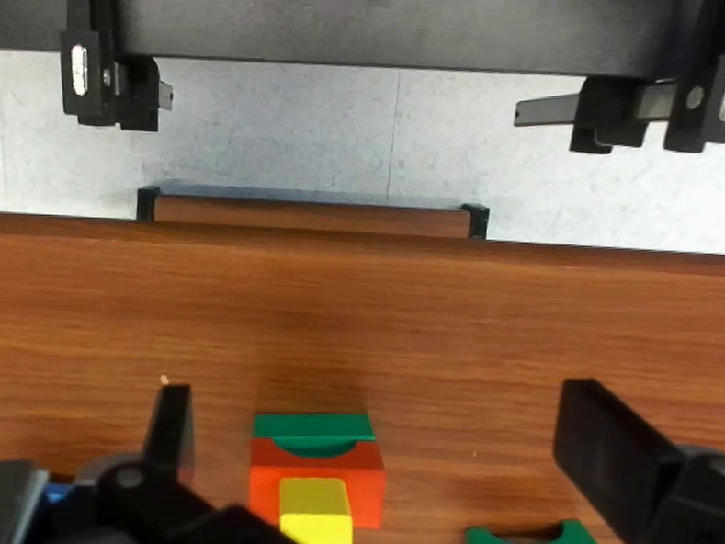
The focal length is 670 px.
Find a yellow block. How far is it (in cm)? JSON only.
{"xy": [314, 502], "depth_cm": 27.4}
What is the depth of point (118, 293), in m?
0.34
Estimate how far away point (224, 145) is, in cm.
101.8
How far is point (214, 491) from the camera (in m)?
0.36
